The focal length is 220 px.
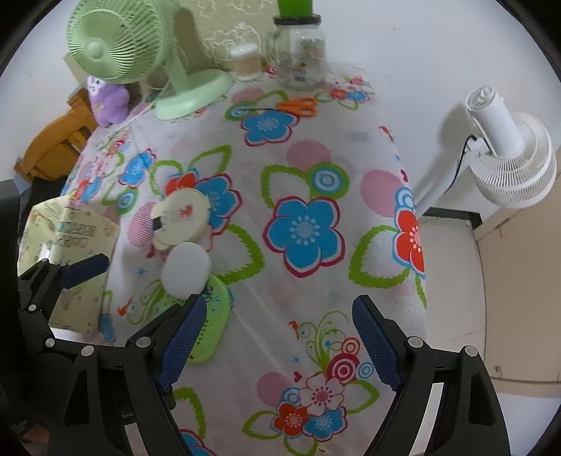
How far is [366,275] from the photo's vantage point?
0.619 ft

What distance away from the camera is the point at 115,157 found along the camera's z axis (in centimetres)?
31.2

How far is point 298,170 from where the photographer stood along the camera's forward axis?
24.0cm

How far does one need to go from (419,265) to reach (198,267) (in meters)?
0.215

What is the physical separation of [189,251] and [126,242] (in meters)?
0.124

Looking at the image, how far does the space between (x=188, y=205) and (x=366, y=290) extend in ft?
0.683

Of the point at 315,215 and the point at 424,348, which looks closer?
the point at 424,348

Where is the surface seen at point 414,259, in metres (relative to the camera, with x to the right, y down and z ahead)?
(0.138, 0.020, 0.188)

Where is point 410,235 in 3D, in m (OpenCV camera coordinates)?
(0.138, -0.005, 0.197)

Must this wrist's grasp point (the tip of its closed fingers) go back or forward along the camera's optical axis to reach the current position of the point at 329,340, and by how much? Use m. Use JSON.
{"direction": "forward", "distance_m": 0.042}

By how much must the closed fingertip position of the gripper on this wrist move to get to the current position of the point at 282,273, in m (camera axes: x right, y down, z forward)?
(0.002, -0.005, 0.070)

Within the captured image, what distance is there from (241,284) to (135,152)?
1.038 ft

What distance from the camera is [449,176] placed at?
424 millimetres

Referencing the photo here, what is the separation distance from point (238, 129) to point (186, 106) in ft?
0.469

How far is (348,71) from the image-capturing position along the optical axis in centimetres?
32.7

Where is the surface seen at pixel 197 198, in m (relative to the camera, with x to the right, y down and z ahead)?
(-0.094, -0.048, 0.233)

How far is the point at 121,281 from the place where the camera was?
214 mm

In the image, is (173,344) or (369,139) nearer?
(173,344)

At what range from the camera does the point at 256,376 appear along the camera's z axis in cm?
16.6

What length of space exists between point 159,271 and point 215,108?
280 mm

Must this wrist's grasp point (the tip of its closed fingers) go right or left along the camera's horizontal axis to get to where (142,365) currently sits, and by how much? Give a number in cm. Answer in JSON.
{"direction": "left", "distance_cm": 5.0}

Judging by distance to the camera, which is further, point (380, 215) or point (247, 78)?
point (247, 78)

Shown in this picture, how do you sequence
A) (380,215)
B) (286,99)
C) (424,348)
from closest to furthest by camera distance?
(424,348), (380,215), (286,99)

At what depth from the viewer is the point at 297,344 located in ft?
0.570

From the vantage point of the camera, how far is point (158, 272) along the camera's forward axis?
0.213 metres

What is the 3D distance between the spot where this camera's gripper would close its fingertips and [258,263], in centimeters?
8.0

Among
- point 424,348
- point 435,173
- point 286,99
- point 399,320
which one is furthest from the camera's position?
point 435,173
